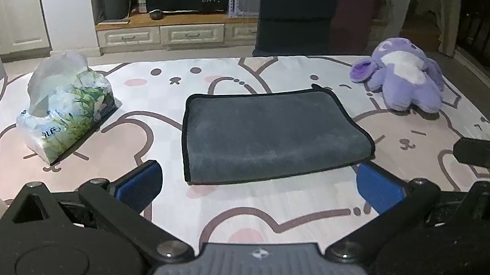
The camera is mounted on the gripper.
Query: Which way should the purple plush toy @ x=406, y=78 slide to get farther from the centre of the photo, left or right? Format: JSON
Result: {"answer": "right"}
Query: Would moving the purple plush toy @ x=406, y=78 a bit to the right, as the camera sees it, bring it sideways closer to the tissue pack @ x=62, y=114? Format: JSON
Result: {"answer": "no"}
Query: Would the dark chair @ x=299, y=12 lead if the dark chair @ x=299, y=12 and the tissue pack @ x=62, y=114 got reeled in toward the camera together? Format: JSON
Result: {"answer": "no"}
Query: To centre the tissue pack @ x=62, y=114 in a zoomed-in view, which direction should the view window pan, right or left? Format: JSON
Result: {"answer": "left"}
